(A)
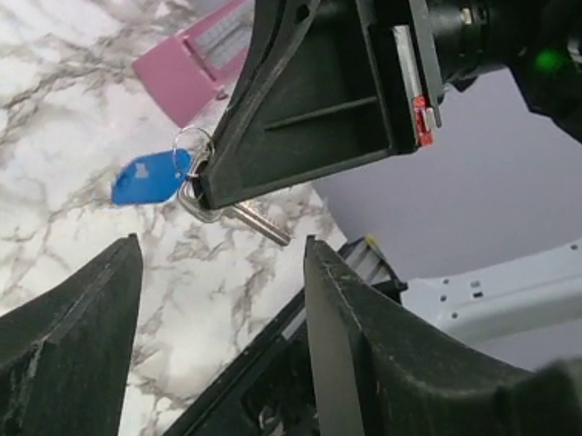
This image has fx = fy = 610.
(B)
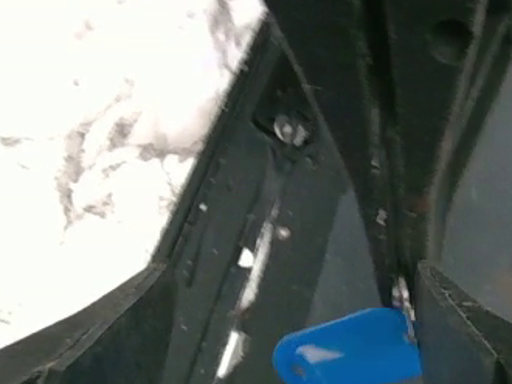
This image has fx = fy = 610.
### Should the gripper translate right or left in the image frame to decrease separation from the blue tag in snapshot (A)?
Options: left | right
left

